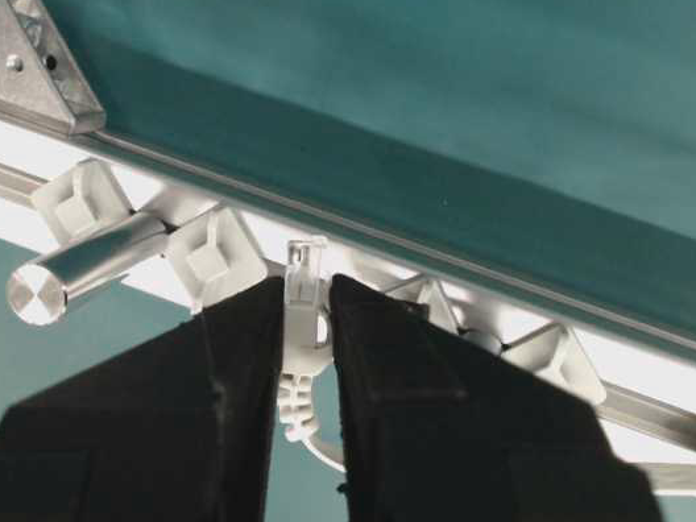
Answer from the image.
Q: the depth at the metal post located at (85, 274)?
A: 15.8 cm.
Q: 50 cm — is the surface at (98, 177) closer than that to the camera?
A: Yes.
Q: Compute the depth of the surface at (464, 265) in camera coordinates.
A: 20.6 cm.
Q: I need to know: is the surface at (314, 153) over 44 cm from the camera?
A: No.
